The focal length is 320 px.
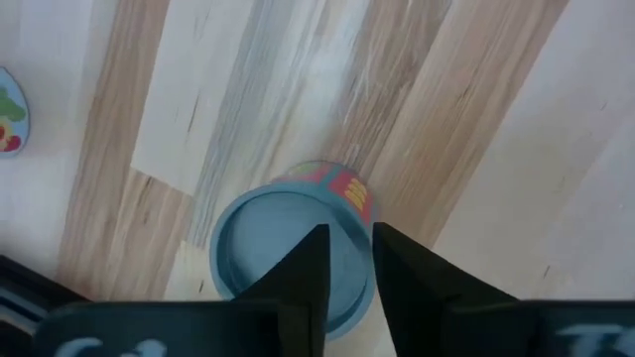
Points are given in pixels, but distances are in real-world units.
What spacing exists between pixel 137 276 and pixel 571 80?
257 millimetres

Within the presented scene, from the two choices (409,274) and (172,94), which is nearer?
(409,274)

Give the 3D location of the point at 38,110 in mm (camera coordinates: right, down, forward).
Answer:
(-168, -42, 189)

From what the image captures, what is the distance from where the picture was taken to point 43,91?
18.6 cm

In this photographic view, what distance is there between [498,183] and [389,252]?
0.099 meters

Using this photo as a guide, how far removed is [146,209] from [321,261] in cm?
15.4

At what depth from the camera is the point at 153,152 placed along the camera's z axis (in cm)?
18.2

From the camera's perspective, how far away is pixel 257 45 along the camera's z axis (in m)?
0.161

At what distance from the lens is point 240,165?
17.5 centimetres

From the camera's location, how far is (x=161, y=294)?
20.0 centimetres

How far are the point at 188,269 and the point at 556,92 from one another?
0.214m

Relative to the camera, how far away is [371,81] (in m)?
0.155

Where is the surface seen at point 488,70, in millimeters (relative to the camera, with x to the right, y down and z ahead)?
(77, -51, 146)

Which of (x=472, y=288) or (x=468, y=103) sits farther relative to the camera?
(x=468, y=103)

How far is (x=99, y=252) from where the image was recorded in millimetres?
202

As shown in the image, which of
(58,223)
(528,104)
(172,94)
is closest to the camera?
(528,104)

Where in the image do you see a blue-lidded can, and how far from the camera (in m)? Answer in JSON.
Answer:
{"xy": [274, 230], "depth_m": 0.118}

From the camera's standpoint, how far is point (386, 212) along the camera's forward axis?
0.167 meters
